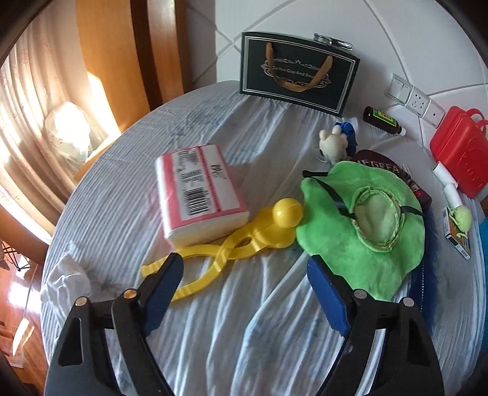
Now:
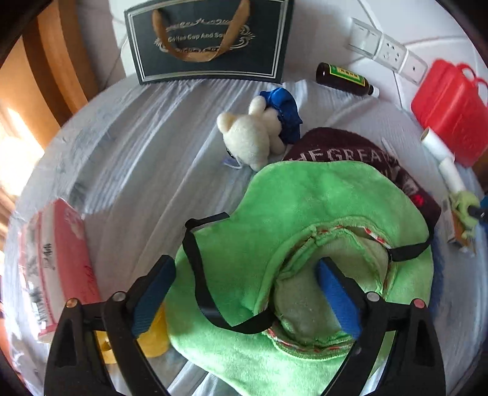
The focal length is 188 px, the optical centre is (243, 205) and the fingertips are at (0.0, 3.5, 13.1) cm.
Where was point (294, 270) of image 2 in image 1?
[361, 201]
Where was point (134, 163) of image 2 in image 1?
[262, 144]
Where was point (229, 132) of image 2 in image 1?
[325, 141]
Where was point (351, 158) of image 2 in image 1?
[382, 167]
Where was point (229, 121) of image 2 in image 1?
[326, 135]
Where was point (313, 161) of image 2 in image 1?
[364, 165]
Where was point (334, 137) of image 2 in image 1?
[374, 156]
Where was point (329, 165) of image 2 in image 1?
[372, 168]
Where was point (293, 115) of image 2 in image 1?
[353, 139]
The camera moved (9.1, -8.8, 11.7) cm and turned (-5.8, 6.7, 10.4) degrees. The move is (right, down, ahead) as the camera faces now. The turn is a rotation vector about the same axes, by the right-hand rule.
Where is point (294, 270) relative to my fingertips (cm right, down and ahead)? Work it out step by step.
Match in image 1: (361, 201)
Lens distortion: too large to triangulate
Depth ≈ 9.5 cm
Right of the camera ≈ 2.8 cm
Down from the camera ≈ 3.5 cm
Offset = (right, down, depth) - fingertips = (2.8, 3.5, 9.5) - (0.0, 3.5, 13.1) = (2.8, 0.0, -3.6) cm
Between the fingers? maybe
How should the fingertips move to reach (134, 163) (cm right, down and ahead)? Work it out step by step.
Match in image 1: (262, 144)
Lens distortion: too large to triangulate
Depth ≈ 16.5 cm
Right of the camera ≈ -11.1 cm
Down from the camera ≈ -4.3 cm
Offset = (right, down, depth) - fingertips = (-11.1, -4.3, 16.5) - (0.0, 3.5, 13.1) = (-11.1, -7.8, 3.4) cm
Between the fingers? no
